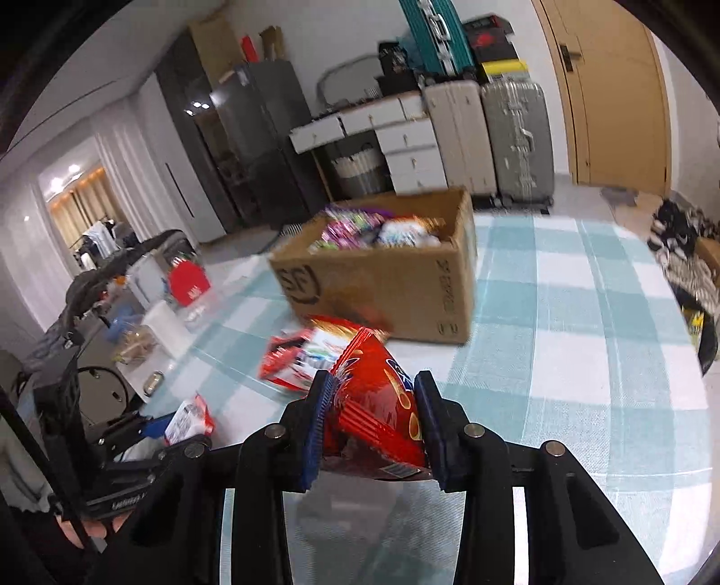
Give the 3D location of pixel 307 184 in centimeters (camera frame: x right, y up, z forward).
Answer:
(-59.8, 117.5, 232.8)

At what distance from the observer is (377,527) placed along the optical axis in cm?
16.2

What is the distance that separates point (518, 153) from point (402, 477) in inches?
73.10

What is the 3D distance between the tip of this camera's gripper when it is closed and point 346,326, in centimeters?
15.3

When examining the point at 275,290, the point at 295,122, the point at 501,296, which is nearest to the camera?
the point at 501,296

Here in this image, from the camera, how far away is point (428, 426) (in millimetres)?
83

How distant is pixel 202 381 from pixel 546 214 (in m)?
1.857

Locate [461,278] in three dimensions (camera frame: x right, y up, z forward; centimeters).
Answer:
(7.4, 2.7, 22.0)

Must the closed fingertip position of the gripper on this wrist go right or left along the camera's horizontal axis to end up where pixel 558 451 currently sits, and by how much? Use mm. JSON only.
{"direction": "right", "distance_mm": 53}

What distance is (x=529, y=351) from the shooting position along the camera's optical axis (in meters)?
0.240

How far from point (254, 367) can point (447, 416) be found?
1.057 feet

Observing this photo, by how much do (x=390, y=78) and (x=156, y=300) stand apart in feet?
6.282

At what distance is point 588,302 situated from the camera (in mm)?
253

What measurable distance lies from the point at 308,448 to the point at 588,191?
8.434ft

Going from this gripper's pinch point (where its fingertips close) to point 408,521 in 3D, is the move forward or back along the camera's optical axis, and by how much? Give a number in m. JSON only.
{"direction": "forward", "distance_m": 0.031}

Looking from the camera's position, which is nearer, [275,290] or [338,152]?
[275,290]

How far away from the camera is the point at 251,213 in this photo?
2879 mm

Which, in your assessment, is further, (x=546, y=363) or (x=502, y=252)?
(x=502, y=252)

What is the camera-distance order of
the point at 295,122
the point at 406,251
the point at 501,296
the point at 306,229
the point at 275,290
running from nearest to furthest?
the point at 406,251 → the point at 501,296 → the point at 306,229 → the point at 275,290 → the point at 295,122

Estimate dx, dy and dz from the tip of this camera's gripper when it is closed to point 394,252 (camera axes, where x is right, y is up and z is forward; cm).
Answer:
(1.8, 8.5, 9.7)

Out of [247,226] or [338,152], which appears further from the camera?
[247,226]

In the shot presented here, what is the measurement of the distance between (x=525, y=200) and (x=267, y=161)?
222.0cm

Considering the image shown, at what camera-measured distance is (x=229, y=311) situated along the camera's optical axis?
19.45 inches

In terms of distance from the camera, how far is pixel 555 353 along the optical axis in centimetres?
22.6

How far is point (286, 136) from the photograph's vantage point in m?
2.057

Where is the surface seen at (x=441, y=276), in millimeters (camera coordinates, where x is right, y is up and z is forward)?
(58, 29, 225)

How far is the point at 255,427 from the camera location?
0.882 feet
